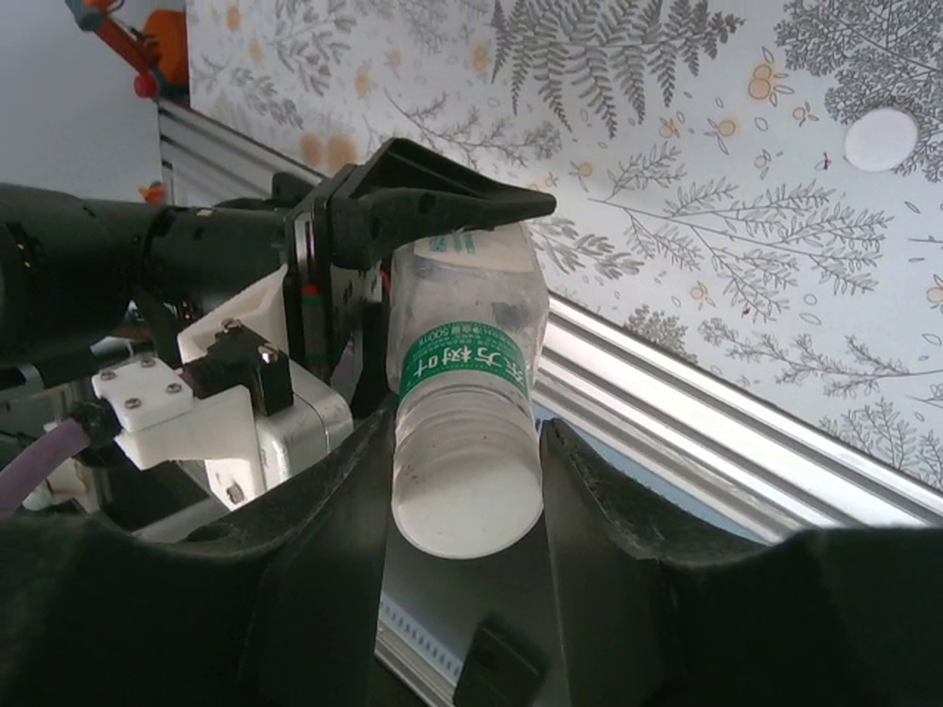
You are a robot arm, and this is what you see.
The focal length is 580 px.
To push the loose cap at 881,139 toward the white cap at 464,516, should I put my hand on the left or right side of the loose cap at 881,139, as seen from the camera?

Right

In top-left-origin pixel coordinates, is the y of the white cap at 464,516 minus the y of the green-labelled bottle at 464,368 positive or negative?

Positive

Suppose a toss meant for the green-labelled bottle at 464,368 hit the loose cap at 881,139 instead. Did it go wide to the left or right of the target, as seen by the camera?

Right

